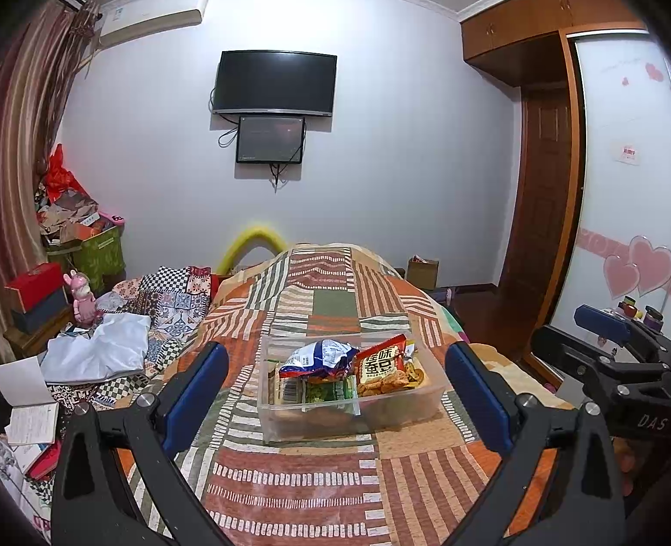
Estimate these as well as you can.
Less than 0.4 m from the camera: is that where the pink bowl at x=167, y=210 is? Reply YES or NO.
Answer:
Pink bowl not found.
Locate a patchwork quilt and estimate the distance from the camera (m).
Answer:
x=320, y=479, 0.24 m
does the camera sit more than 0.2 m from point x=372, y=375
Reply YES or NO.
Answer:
YES.
